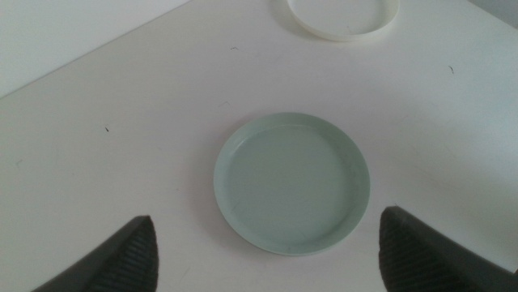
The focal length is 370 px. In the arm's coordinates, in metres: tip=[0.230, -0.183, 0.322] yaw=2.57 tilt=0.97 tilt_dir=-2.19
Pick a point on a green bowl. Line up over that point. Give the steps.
Green bowl: at (292, 182)
Going straight down, the gripper lands: below the image
Offset right in the image ≈ 0.054 m
Offset up in the image ≈ 0.184 m
Image right, in the arm's axes = (cos(yaw), sin(yaw)) = (cos(2.57), sin(2.57)) = (-0.841, 0.541)
Image up, in the arm's axes = (-sin(yaw), cos(yaw)) = (-0.541, -0.841)
Move = offset right * image right + offset up * image up = 0.054 * (-0.841, 0.541) + 0.184 * (-0.541, -0.841) = (-0.145, -0.126) m
New position = tip + move = (0.230, -0.183) + (-0.145, -0.126) = (0.085, -0.309) m
Length of the move = sqrt((-0.145)^2 + (-0.126)^2) = 0.192 m
Lined up before moving (within 0.02 m)? 0.192 >= 0.02, so no
